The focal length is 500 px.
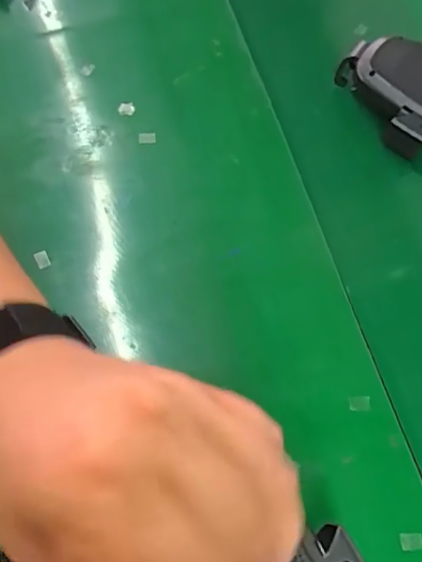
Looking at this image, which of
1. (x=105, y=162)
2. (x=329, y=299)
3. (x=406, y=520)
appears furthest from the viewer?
(x=105, y=162)

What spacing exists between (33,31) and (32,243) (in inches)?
8.42

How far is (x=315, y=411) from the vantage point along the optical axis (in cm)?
31.6

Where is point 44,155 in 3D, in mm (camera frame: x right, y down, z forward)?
(-127, -95, 378)

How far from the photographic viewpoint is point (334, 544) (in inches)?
9.04

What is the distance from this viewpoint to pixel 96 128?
390 millimetres

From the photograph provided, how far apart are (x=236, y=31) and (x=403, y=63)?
5.32 inches

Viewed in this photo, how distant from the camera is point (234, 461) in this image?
158 mm

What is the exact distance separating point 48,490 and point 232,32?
0.40m

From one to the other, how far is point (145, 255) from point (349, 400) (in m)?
0.17

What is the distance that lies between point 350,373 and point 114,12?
36.3 centimetres

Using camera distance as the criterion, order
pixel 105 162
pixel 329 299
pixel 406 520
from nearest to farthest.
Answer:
pixel 406 520, pixel 329 299, pixel 105 162

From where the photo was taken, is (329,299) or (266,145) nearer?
(329,299)

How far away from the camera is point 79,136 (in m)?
0.39

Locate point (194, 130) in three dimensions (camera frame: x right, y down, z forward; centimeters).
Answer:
(-1.4, -11.5, 39.4)

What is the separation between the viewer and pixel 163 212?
369mm

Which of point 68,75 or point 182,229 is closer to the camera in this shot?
point 182,229

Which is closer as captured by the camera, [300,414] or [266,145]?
[300,414]

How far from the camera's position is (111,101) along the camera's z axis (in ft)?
1.30

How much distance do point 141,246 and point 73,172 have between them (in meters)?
0.08

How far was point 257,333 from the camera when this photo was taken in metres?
0.33

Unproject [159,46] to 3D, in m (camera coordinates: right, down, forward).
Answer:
(-0.043, -0.190, 0.419)

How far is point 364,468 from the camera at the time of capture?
0.30m
